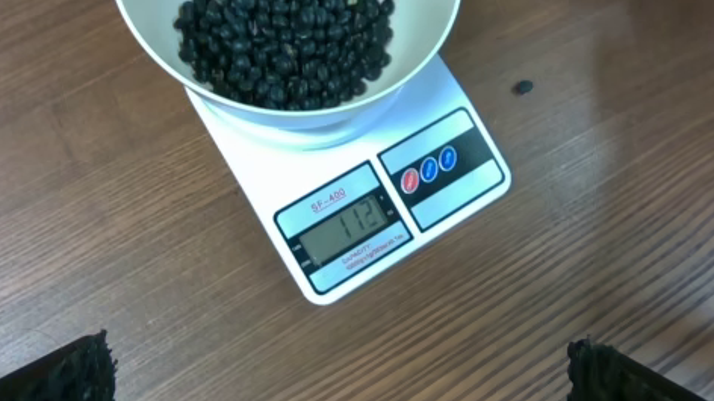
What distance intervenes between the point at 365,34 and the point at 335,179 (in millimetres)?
88

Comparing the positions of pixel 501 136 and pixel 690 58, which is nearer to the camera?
pixel 501 136

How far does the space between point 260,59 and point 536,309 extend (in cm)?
23.0

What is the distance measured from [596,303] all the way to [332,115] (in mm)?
225

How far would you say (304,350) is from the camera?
29.5 cm

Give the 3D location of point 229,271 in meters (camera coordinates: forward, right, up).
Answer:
(0.297, -0.077, -0.043)

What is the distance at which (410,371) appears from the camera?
0.988 feet

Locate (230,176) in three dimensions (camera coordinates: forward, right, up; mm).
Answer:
(308, -79, 15)

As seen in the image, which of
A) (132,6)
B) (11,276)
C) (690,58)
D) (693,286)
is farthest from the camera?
(690,58)

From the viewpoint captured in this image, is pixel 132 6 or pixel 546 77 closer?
pixel 132 6

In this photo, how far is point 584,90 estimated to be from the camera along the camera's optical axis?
356 millimetres

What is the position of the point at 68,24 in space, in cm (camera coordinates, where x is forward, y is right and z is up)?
(31.2, -18.7, 11.4)

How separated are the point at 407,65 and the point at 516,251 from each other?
0.15 meters

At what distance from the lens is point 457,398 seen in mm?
302

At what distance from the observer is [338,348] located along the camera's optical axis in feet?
0.98

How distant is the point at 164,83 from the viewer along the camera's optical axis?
1.029ft

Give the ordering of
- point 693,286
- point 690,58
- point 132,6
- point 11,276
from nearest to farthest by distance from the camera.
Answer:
point 132,6
point 11,276
point 693,286
point 690,58

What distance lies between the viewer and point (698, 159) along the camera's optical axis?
0.36 metres

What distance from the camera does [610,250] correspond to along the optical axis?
334 millimetres

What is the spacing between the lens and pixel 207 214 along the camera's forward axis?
30.2 cm

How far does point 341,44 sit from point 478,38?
0.12 metres

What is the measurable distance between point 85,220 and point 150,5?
13.4 centimetres

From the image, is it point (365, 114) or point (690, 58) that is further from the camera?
point (690, 58)
